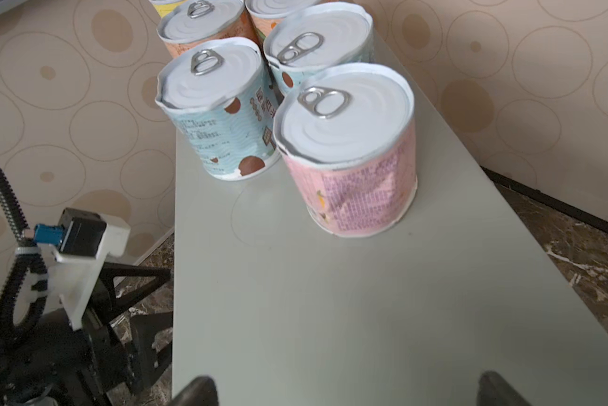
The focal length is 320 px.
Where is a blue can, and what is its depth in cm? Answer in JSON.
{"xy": [216, 98], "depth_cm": 19.7}
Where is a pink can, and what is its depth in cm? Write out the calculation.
Position in the image: (344, 125)
Edges: (281, 153), (415, 147)
Apparent size = √((415 − 281)² + (153 − 147)²) = 134 px
True size ≈ 6.9 cm
Depth = focal length × true size / apparent size = 320 × 6.9 / 134 = 16.5 cm
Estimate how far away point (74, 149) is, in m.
0.54
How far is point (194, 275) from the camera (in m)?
0.20
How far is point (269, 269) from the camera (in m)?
0.19
